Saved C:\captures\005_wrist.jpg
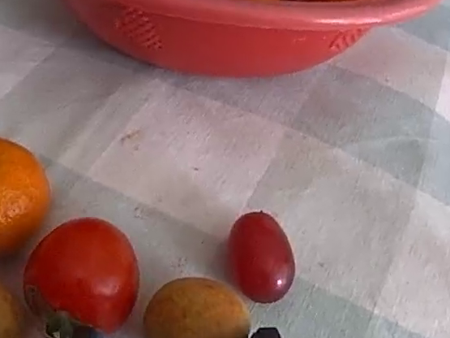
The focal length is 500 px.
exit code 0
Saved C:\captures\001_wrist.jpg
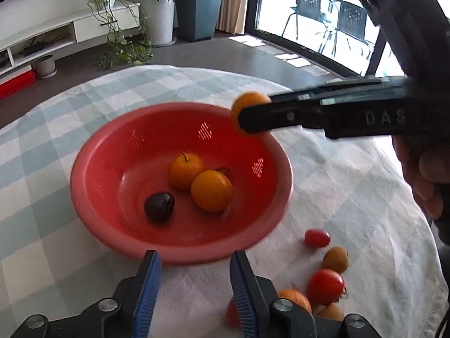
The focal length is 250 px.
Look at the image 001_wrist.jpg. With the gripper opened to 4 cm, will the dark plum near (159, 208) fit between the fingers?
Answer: Yes.
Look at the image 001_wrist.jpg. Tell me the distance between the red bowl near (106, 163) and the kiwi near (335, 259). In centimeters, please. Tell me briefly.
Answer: They're about 24.1 cm apart.
